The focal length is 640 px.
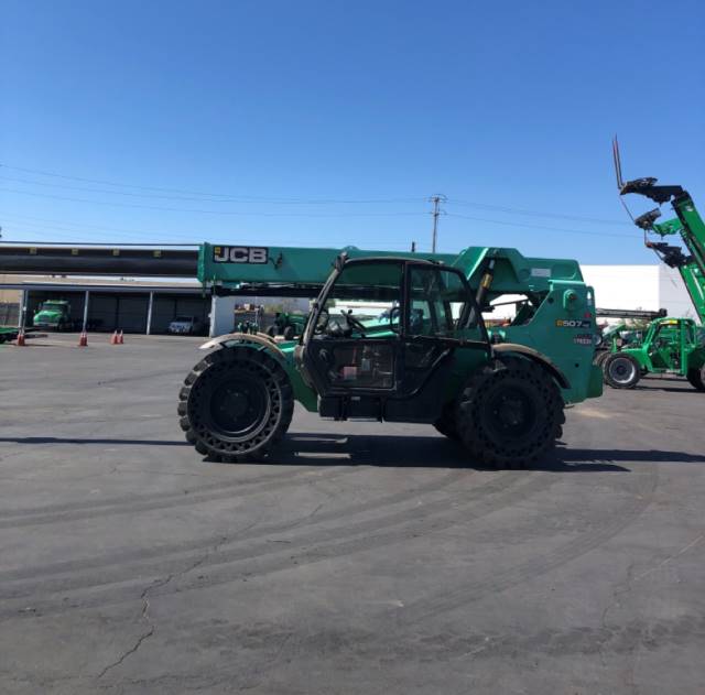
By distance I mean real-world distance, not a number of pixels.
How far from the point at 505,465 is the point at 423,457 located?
1.14 metres

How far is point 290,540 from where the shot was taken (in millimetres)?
5160

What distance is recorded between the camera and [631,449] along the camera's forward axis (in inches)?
382

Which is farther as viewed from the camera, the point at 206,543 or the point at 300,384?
the point at 300,384

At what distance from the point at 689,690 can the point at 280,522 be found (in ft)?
10.9

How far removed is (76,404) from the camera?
12.3 m

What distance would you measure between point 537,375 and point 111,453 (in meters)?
5.42

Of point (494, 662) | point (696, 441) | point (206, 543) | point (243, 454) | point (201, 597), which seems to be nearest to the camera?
point (494, 662)

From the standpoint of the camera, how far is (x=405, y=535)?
17.6ft

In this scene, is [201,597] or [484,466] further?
[484,466]

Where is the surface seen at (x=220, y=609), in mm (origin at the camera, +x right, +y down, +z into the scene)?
(-808, 1609, 3951)

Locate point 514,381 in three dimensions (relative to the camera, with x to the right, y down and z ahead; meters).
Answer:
(1.98, 0.42, 7.85)

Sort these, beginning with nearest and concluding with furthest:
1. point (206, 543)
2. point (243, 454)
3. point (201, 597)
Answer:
point (201, 597) < point (206, 543) < point (243, 454)

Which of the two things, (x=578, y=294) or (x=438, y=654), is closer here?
(x=438, y=654)

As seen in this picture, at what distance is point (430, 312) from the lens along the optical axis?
26.0 feet

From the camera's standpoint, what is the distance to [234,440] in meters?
7.71

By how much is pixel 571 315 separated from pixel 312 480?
162 inches

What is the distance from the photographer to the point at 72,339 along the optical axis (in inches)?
1592

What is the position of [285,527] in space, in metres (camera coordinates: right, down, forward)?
(-0.57, 1.53, 5.48)

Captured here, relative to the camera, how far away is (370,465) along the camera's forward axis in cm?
791

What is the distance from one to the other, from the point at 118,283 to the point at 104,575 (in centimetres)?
6206

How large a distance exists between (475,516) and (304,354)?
2.86 meters

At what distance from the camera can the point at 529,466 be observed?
791 centimetres
